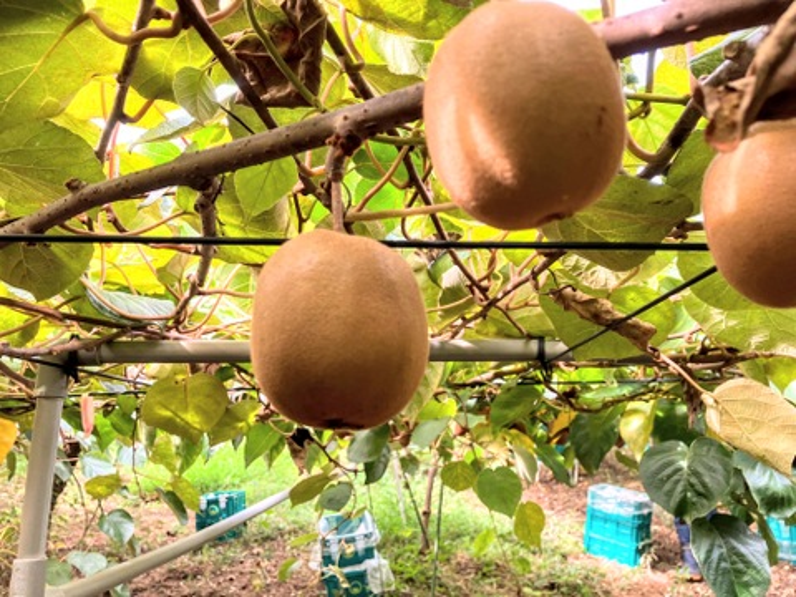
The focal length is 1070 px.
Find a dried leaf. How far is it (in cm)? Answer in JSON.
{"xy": [604, 315], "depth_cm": 97.7}
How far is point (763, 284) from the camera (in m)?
0.551
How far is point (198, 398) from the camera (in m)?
1.268
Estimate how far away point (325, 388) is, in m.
0.576
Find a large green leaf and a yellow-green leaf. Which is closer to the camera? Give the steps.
Large green leaf: pixel (624, 221), depth ≈ 72.0 cm
Yellow-green leaf: pixel (186, 405), depth ≈ 126.9 cm
Comparison: 72.0 < 126.9
Answer: large green leaf
